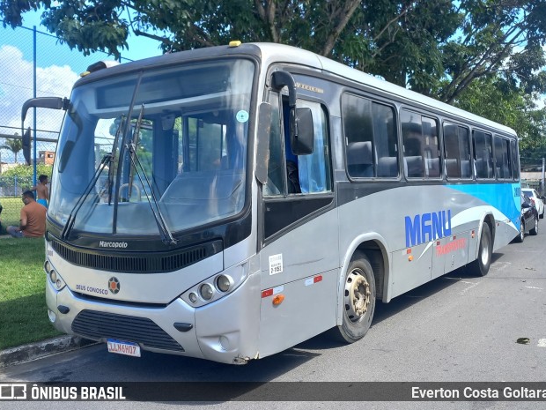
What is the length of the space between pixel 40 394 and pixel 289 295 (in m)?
2.46

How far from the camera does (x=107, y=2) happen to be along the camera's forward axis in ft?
32.4

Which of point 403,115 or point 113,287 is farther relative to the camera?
point 403,115

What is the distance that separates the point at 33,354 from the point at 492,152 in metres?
9.66

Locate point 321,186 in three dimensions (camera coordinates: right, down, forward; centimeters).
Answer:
(50, -19, 586)

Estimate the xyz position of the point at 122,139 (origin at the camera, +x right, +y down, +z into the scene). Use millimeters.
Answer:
(-1381, -599, 5225)

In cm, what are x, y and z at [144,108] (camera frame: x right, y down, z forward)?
(-120, -90, 530)

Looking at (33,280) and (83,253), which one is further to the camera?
(33,280)

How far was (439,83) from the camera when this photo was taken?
19.5m

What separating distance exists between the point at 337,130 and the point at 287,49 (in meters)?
1.14

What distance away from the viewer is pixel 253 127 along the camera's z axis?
486 centimetres

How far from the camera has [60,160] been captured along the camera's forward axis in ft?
19.1

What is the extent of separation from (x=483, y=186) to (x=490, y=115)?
56.0ft

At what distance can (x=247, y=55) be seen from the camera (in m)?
5.06

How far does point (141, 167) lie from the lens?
512 cm

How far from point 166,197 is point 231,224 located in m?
0.71

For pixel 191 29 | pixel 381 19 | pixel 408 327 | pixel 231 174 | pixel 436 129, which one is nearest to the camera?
pixel 231 174

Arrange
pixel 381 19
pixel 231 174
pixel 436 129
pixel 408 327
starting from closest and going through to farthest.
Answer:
1. pixel 231 174
2. pixel 408 327
3. pixel 436 129
4. pixel 381 19

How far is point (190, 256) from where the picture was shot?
474 cm

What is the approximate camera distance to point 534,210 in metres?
19.6

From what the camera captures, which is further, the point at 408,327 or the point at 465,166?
the point at 465,166

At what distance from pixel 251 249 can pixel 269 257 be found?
275 millimetres

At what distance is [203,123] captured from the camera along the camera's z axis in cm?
519
